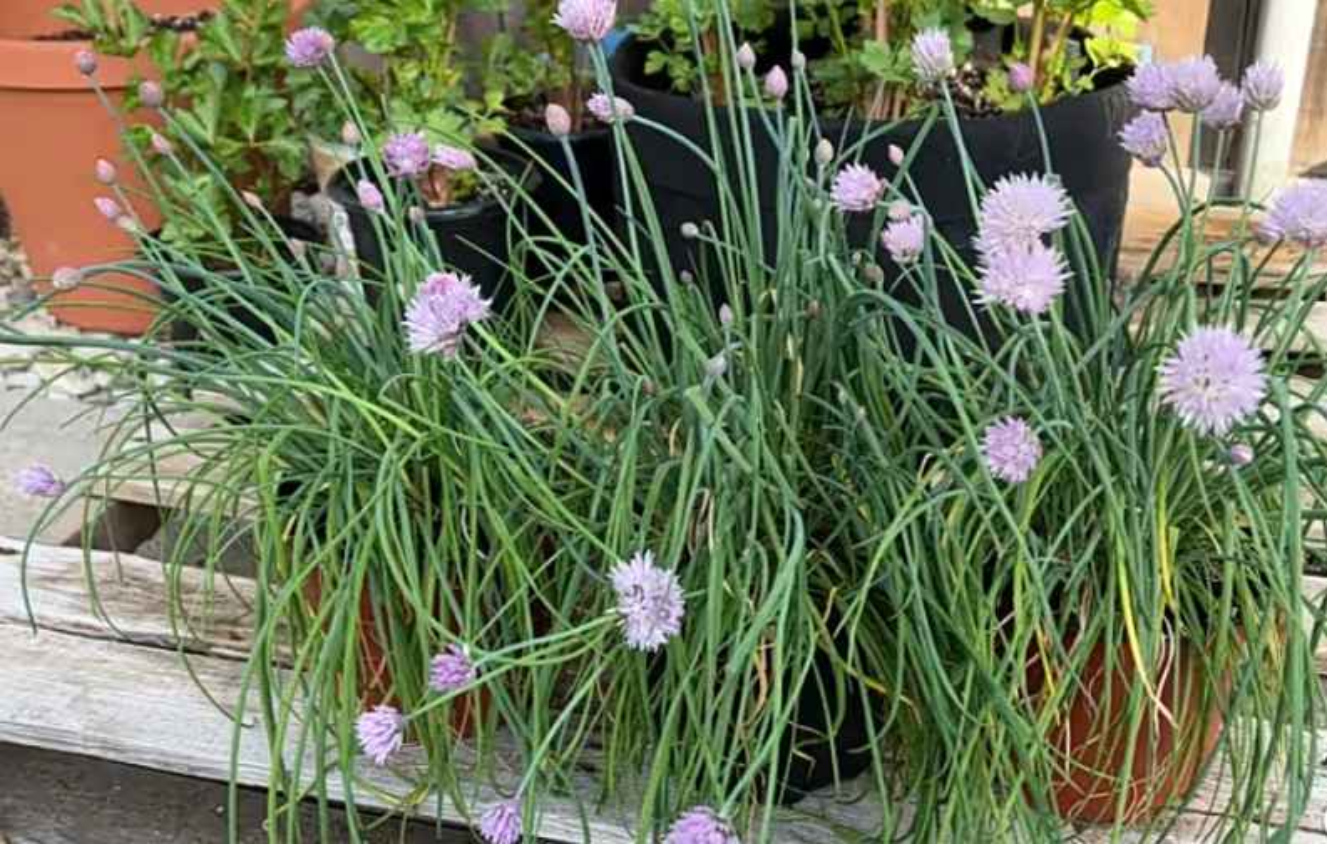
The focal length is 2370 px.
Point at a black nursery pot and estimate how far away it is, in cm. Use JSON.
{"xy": [929, 164], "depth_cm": 131.4}
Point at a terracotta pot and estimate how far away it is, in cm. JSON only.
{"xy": [1150, 746], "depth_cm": 102.5}
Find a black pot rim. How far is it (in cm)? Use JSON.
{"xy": [835, 123], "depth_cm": 133.8}
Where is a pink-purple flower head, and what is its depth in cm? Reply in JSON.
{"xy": [1214, 379], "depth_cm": 83.9}
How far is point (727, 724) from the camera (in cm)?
96.7
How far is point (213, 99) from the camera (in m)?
1.55
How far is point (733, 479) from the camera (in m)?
1.00
